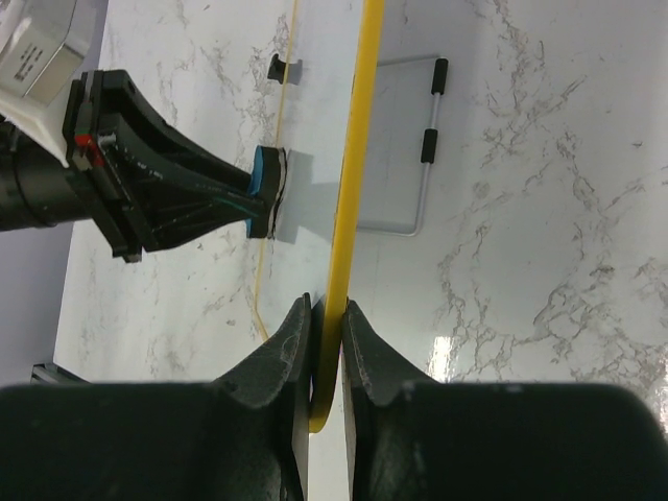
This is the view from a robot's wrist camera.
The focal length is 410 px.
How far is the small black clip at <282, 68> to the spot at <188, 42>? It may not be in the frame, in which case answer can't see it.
24 cm.

